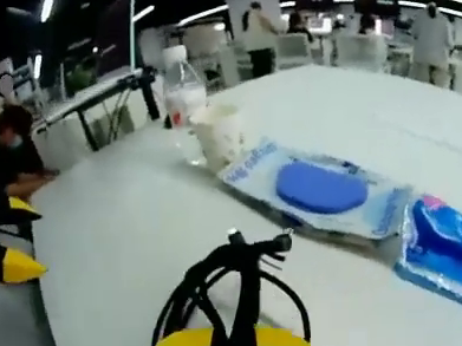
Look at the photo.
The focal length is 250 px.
Give me the width of the cup, please. (Unit: m) Reply in plain English.
=> The breadth of the cup is about 0.057 m.
Camera-to-bagged blue disc range in m? Reply in plain English.
=> In this image, the depth of the bagged blue disc is roughly 0.253 m.
What depth does the camera see the cup at in m? Reply in plain English.
=> From the viewpoint of this photo, the cup is 0.280 m away.
